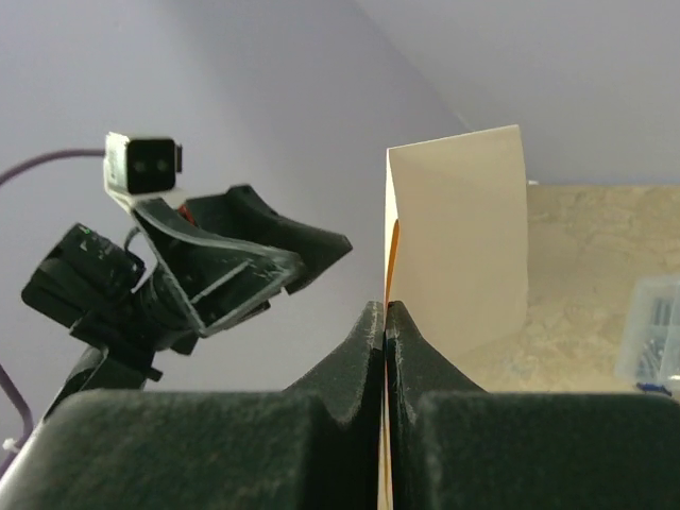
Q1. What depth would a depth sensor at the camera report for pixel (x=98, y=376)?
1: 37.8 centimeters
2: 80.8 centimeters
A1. 1

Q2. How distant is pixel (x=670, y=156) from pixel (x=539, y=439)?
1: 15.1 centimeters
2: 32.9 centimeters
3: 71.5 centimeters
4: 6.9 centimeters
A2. 3

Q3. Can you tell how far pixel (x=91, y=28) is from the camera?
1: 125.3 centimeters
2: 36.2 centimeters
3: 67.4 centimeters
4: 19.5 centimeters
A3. 3

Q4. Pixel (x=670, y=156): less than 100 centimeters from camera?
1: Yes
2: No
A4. 1

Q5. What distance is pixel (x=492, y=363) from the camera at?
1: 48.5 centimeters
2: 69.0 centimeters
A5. 2

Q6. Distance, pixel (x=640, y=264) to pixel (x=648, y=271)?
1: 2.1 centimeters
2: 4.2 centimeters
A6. 1

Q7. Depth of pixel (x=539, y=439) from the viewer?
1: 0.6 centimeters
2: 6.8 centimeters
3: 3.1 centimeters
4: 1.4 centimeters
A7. 3

